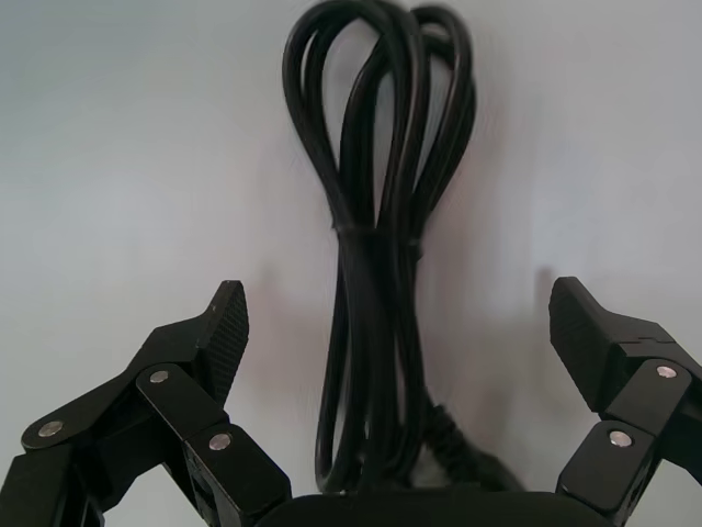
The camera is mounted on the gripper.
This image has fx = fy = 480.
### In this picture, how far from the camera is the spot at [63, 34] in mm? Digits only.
220

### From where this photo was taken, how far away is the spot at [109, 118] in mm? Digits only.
226

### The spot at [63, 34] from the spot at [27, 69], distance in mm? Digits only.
25

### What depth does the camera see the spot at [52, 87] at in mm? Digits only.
227

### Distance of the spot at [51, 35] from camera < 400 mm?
yes

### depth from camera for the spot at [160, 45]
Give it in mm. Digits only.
219

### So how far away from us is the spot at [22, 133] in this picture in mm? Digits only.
232

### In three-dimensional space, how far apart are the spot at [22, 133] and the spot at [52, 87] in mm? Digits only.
27

